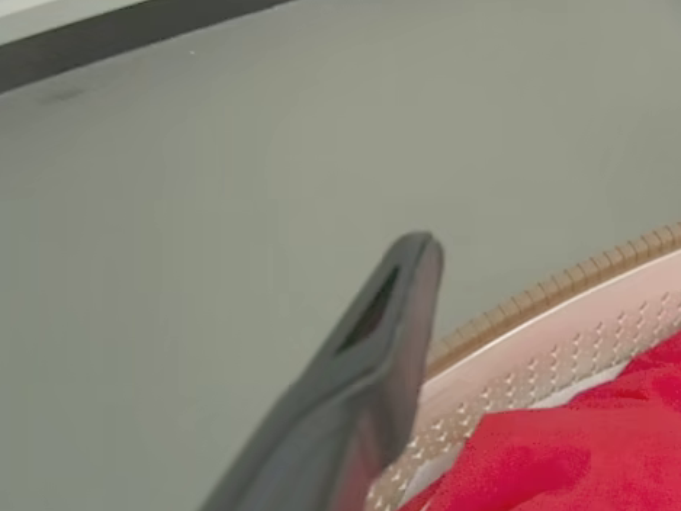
Find the depth of the spot at pixel (346, 186). Answer in a sentence. Answer: The distance from the camera to the spot at pixel (346, 186) comes out to 51.6 cm.
Which has the larger depth value, the spot at pixel (352, 446) or the spot at pixel (636, 250)? Answer in a sentence. Answer: Comparing the spot at pixel (352, 446) with the spot at pixel (636, 250), the object at greater depth is the spot at pixel (636, 250).
Work out how far the spot at pixel (28, 410) is from the camera's viewpoint. Answer in a sentence. Answer: The spot at pixel (28, 410) sits 48.1 cm from the camera.
Please tell me whether the spot at pixel (294, 29) or the spot at pixel (376, 203) is farther from the camera. Answer in a sentence. Answer: Comparing the spot at pixel (376, 203) and the spot at pixel (294, 29), the more distant object is the spot at pixel (294, 29).
What depth does the camera see the spot at pixel (401, 148) at? Answer in a sentence. Answer: The spot at pixel (401, 148) has a depth from the camera of 52.4 cm.
In the actual world, the spot at pixel (346, 186) is how far from the spot at pixel (352, 446)? Answer in a sentence. Answer: The distance of the spot at pixel (346, 186) from the spot at pixel (352, 446) is about 44.2 cm.
